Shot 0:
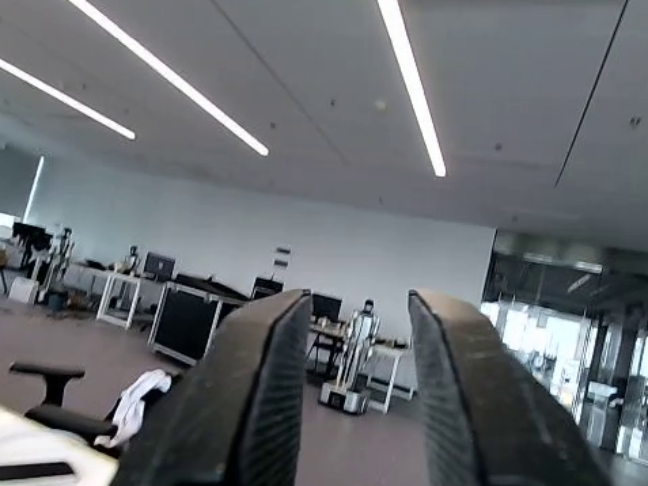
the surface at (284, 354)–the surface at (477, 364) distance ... 3.3 cm
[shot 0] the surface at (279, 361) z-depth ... 7.0 cm
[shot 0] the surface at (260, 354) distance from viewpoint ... 6.7 cm
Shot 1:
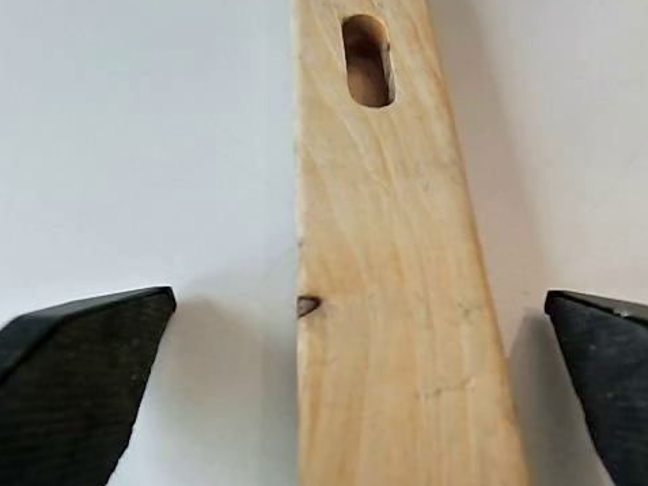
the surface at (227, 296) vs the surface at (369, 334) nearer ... the surface at (369, 334)
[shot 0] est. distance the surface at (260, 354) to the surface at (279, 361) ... 0.5 cm
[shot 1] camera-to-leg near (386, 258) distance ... 7.7 cm
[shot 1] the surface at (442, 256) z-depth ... 7.6 cm
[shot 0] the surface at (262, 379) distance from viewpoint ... 6.3 cm
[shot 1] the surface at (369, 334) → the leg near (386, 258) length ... 1.5 cm
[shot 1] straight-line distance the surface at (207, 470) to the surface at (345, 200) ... 6.4 cm
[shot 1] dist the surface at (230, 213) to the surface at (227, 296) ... 2.3 cm
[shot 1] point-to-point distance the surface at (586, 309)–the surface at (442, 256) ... 2.9 cm
